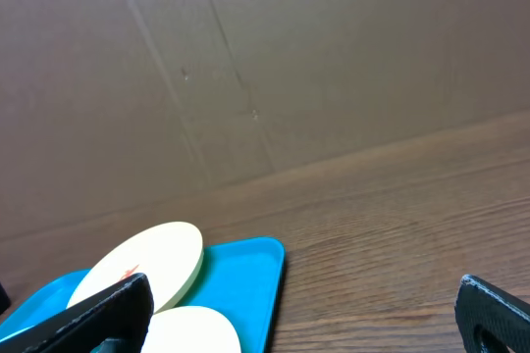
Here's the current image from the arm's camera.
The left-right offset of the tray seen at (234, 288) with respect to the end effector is 8 cm to the left.
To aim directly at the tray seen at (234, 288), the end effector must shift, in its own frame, down.
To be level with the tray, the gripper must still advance 22 cm.
